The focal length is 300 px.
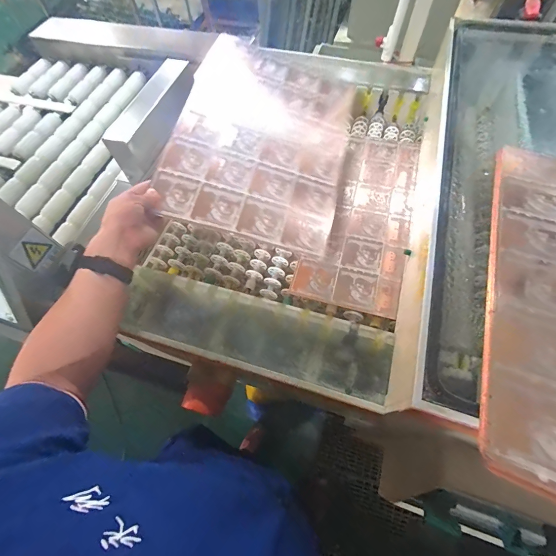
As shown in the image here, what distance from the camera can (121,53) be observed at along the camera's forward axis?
1005 millimetres

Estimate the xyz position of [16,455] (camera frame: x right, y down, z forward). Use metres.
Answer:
(-0.210, 0.142, 0.238)

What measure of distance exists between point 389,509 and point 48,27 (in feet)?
6.961

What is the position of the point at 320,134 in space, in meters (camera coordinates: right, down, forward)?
(0.091, -0.310, 0.641)

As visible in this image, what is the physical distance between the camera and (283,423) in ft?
4.089

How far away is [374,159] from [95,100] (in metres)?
0.902

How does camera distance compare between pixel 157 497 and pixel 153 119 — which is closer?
pixel 157 497

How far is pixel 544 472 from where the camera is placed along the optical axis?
0.806ft

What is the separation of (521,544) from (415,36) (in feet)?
3.838

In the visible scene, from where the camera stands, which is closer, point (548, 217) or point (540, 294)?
point (540, 294)

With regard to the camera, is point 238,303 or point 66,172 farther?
point 66,172

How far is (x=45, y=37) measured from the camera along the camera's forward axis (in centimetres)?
108.7

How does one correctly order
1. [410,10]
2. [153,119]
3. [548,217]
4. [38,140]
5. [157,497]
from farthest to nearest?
[38,140] → [410,10] → [153,119] → [548,217] → [157,497]

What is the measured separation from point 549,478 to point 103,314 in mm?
549

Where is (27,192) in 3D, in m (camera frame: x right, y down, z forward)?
(-0.657, -0.225, 0.777)

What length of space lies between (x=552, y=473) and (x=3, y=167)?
1.239 metres

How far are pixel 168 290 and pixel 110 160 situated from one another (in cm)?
48.3

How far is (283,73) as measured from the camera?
2.268 ft

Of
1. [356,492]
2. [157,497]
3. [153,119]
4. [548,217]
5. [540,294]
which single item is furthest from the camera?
[356,492]

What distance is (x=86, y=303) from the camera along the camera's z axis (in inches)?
17.54

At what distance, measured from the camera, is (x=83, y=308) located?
1.455 ft

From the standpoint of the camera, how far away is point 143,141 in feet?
2.032

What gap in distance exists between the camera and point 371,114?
2.806ft
